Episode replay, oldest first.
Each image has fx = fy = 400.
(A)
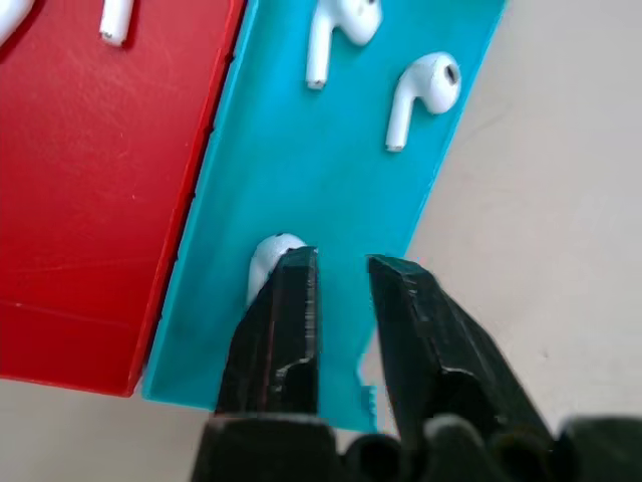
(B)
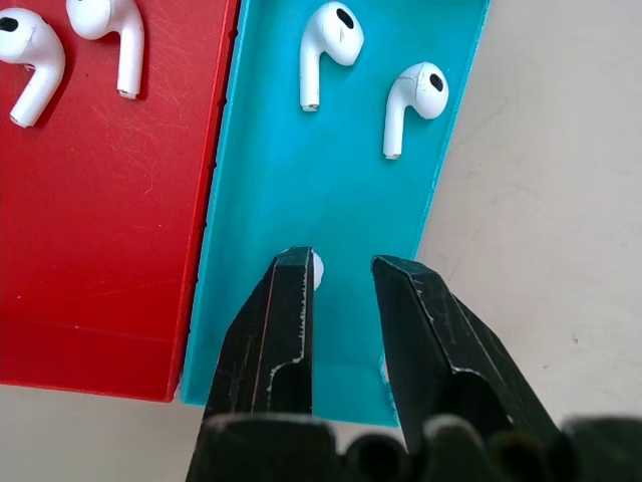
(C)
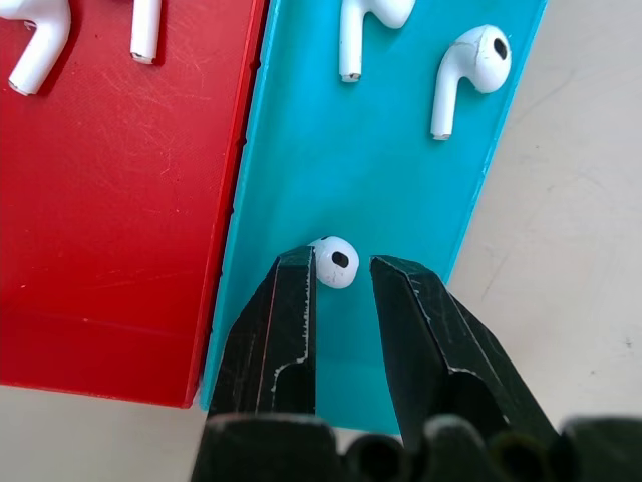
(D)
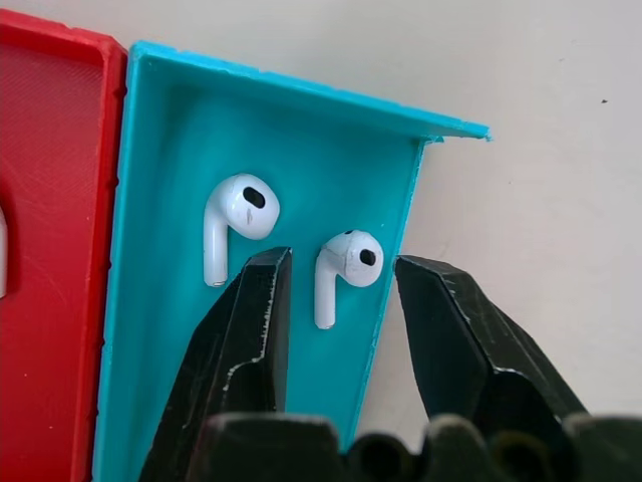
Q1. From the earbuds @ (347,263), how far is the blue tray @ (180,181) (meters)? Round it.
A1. 0.05 meters.

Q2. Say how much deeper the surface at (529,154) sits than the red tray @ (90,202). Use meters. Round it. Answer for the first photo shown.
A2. 0.03 meters.

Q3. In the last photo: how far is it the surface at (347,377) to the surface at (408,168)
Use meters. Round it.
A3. 0.07 meters.

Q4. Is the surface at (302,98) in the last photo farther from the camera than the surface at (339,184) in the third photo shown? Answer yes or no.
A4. No.

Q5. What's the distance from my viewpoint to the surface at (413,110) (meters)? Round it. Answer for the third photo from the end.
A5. 0.14 meters.

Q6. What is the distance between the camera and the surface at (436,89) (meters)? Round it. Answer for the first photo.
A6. 0.12 meters.

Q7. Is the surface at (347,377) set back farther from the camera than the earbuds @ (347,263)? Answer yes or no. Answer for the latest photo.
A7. Yes.

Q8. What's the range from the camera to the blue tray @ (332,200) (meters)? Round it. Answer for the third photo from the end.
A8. 0.14 meters.

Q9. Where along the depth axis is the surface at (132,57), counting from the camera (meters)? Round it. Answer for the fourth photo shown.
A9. 0.07 meters.

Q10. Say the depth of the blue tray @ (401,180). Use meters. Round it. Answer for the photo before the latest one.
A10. 0.12 meters.

